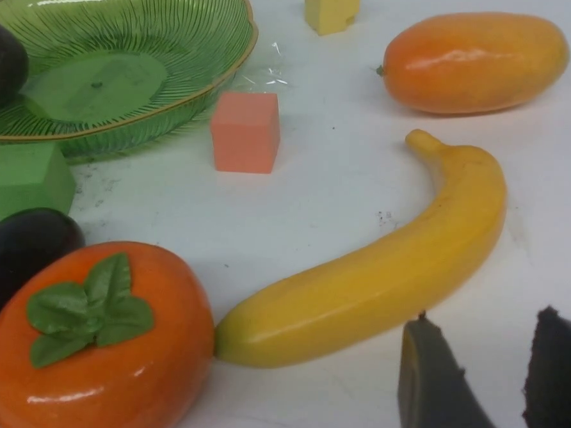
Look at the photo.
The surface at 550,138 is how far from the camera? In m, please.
That's 0.372 m.

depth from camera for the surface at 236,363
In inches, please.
Around 9.9 in.

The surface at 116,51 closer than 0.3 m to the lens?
Nope

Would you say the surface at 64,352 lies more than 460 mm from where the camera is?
Nope

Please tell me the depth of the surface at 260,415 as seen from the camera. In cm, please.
Its depth is about 24.0 cm.

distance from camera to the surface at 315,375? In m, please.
Estimated at 0.253 m.

